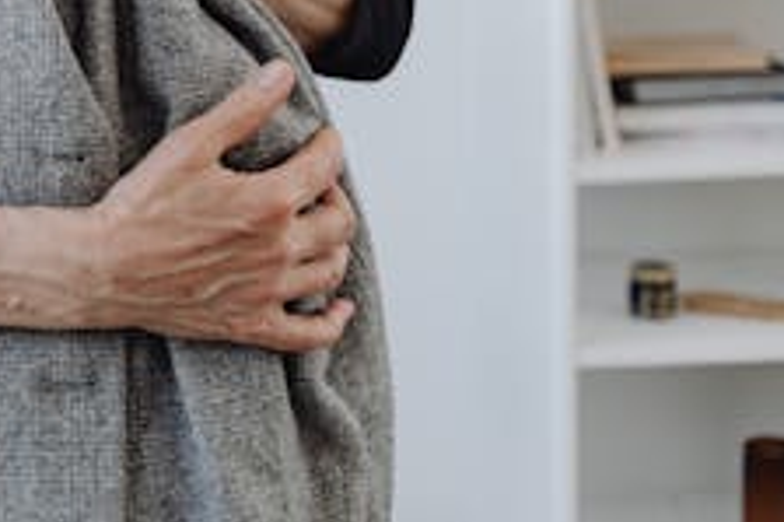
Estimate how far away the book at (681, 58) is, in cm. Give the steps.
Edges: (606, 58), (772, 54)
Real span ≈ 21.0 cm
Apparent span = √((772 − 606)² + (58 − 54)²) = 166 px
Focal length ≈ 2040 px
Distance = focal length × real span / apparent span = 2040 × 21.0 / 166 = 258.1 cm
